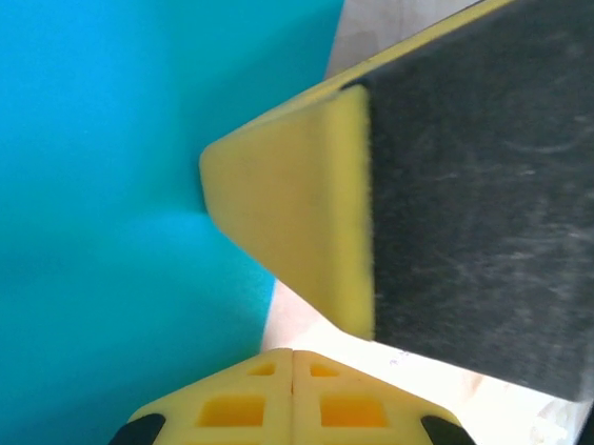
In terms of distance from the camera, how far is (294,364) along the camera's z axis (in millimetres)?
82

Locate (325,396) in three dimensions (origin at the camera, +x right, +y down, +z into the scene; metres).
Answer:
(0.005, 0.029, 0.070)

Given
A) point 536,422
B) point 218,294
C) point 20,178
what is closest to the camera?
point 20,178

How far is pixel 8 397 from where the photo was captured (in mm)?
64

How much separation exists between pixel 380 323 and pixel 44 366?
5.5 cm

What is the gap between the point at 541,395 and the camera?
23.7 cm

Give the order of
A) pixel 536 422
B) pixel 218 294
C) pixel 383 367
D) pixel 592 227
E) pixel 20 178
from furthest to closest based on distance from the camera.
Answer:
pixel 536 422 → pixel 383 367 → pixel 218 294 → pixel 20 178 → pixel 592 227

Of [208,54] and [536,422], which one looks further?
[536,422]

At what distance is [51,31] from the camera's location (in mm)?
61

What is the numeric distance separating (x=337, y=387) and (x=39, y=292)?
52mm

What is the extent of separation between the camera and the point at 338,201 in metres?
0.046

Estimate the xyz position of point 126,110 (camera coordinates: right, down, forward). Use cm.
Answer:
(-2.9, -1.9, 7.0)

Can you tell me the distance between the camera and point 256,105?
8.7cm

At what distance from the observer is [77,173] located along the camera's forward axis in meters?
0.066

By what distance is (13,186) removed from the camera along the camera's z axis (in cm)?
6.1

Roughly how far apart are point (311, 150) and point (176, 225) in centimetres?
4.1

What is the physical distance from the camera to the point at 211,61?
7.9 cm

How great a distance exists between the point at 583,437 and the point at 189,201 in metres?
0.363

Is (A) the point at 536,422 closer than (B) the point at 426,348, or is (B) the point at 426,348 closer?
(B) the point at 426,348

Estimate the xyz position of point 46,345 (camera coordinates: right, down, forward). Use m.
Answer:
(-0.041, 0.020, 0.067)

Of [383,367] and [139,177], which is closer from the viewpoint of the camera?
[139,177]

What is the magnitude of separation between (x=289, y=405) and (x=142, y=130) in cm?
5.3

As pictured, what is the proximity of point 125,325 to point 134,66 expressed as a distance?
4.6cm
